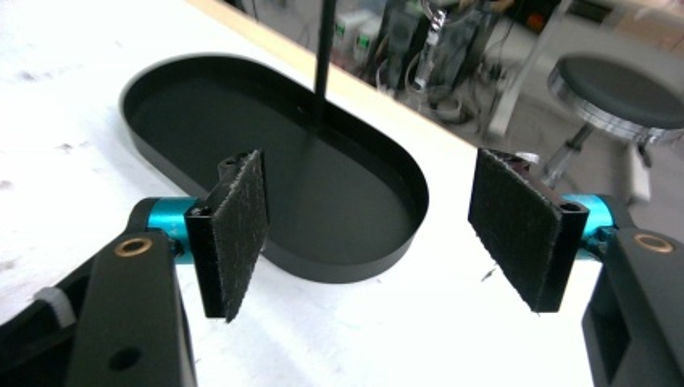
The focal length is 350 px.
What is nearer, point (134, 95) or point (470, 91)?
point (134, 95)

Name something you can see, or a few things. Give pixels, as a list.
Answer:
- tray (347, 262)

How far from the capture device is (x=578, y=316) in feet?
0.877

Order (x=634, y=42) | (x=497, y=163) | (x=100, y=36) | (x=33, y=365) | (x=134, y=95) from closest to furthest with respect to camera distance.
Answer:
(x=33, y=365)
(x=497, y=163)
(x=134, y=95)
(x=100, y=36)
(x=634, y=42)

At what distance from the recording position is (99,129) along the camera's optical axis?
1.036 feet

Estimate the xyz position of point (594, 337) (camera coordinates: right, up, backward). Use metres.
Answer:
(0.054, -0.031, -0.074)

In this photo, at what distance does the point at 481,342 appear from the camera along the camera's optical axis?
0.794 feet

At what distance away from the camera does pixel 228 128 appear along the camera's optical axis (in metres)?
0.342

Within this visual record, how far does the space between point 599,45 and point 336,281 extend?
1.660 meters

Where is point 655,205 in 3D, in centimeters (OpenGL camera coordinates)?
(120.1, -4.8, -133.0)

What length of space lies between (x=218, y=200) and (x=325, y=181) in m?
0.236

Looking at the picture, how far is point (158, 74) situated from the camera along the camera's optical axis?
13.67 inches

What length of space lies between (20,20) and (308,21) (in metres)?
1.650

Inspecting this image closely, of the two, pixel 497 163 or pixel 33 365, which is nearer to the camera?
pixel 33 365

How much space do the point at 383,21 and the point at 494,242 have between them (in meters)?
1.578

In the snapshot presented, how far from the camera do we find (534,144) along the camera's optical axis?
149.7 centimetres

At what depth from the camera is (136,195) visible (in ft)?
0.906

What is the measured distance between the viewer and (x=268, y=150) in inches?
13.03
